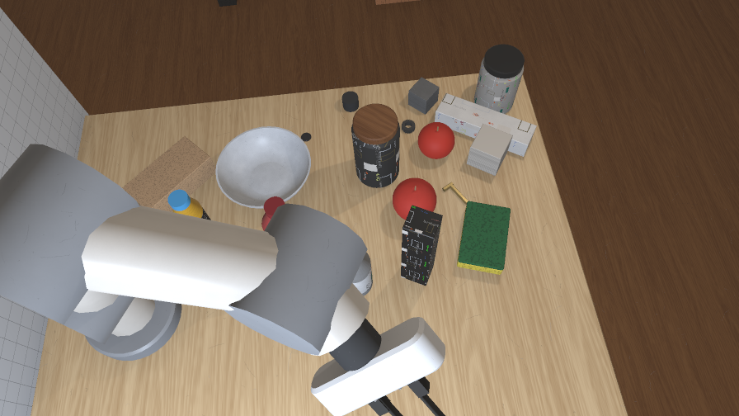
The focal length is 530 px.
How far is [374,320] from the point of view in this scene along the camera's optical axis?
0.823m

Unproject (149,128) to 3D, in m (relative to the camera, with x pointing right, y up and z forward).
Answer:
(-0.420, 0.152, 1.012)

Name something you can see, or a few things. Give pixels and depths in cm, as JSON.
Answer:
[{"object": "bowl", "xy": [263, 166], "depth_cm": 95.7}, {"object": "box", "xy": [171, 175], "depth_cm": 90.6}]

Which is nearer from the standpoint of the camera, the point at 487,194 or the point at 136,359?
the point at 136,359

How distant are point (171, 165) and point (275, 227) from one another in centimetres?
46.4

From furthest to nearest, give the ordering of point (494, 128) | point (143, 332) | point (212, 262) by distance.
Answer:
point (494, 128)
point (143, 332)
point (212, 262)

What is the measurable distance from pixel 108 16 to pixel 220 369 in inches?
75.84

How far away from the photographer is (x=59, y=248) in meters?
0.424

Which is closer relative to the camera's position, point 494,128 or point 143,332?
point 143,332

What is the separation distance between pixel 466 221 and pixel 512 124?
8.19 inches

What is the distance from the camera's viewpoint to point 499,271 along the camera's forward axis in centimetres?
83.7

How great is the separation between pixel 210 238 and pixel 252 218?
0.430 metres

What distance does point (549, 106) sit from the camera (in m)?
1.885

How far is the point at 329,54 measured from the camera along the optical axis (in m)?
2.041

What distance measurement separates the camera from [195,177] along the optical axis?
92.2 centimetres

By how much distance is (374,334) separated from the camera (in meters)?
0.571

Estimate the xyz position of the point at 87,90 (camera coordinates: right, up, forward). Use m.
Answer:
(-1.070, 0.445, 2.006)

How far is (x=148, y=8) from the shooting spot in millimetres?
2197
